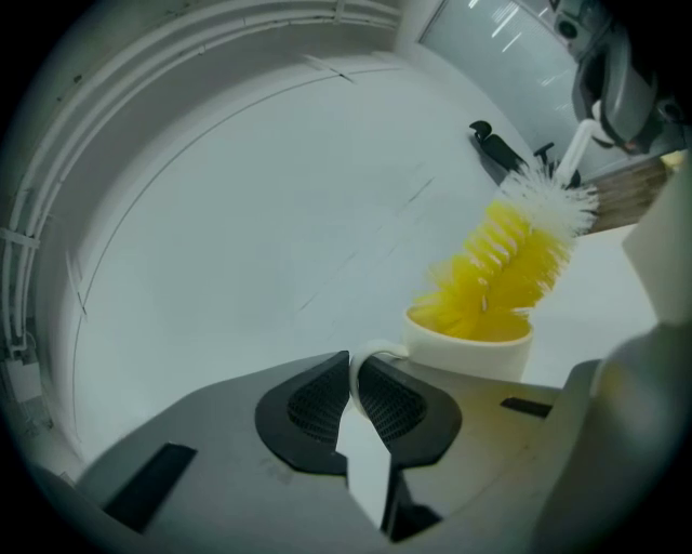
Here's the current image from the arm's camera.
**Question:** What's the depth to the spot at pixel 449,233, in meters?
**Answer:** approx. 0.819 meters

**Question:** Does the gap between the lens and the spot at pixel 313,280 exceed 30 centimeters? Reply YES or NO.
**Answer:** YES

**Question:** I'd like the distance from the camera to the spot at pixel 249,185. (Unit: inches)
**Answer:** approx. 23.5 inches

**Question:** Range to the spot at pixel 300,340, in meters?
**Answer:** approx. 0.605 meters

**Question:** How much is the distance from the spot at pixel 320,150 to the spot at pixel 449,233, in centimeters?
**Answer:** approx. 80.6 centimeters

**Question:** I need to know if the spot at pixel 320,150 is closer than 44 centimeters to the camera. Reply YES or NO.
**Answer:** NO

